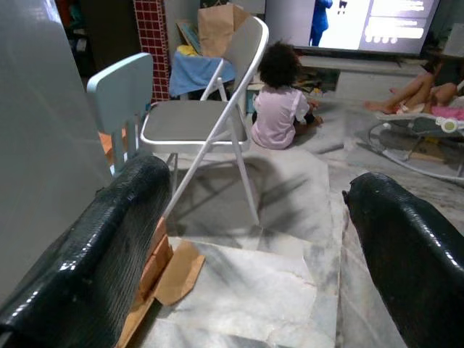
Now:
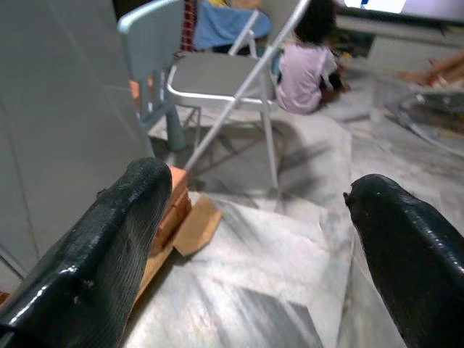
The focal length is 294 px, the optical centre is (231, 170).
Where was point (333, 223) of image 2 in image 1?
[318, 256]
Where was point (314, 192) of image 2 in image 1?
[296, 226]
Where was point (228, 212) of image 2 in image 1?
[211, 254]
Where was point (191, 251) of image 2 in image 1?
[174, 301]
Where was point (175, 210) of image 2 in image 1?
[154, 258]
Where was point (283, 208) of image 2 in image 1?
[266, 245]
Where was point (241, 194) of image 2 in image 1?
[223, 235]
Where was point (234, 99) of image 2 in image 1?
[205, 143]
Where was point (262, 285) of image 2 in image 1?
[250, 329]
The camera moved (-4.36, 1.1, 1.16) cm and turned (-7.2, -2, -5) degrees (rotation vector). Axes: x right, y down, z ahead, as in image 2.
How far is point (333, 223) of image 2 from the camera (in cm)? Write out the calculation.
Same point in image 1: (318, 256)
Lens distortion: small
Without the rotation = (318, 256) rotated by (7.2, 2, 5) degrees = (320, 225)
Parallax in x = 320 - 333 = -13 px
Pixels from centre = 320 - 231 = 89 px
Depth = (focal length * move right - pixels from centre * move ahead) / parallax = (294 * (-4.36) - 89 * 1.16) / (-13) = (-1281.84 - 103.24) / (-13) = -1385.08 / (-13) = 106.5 cm
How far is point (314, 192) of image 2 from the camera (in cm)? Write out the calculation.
Same point in image 1: (296, 226)
Lens distortion: small
Without the rotation = (296, 226) rotated by (7.2, 2, 5) degrees = (302, 195)
Parallax in x = 302 - 314 = -12 px
Pixels from centre = 302 - 231 = 71 px
Depth = (focal length * move right - pixels from centre * move ahead) / parallax = (294 * (-4.36) - 71 * 1.16) / (-12) = (-1281.84 - 82.36) / (-12) = -1364.2 / (-12) = 113.7 cm
